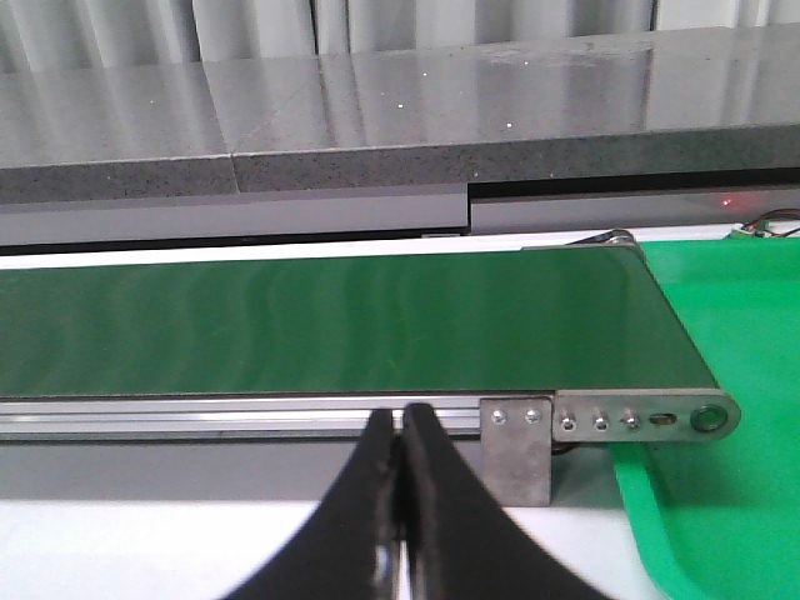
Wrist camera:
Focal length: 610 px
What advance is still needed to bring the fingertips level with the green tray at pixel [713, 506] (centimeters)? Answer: around 14.9 centimeters
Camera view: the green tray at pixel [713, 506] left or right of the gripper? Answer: right
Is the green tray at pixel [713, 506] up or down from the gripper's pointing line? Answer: down
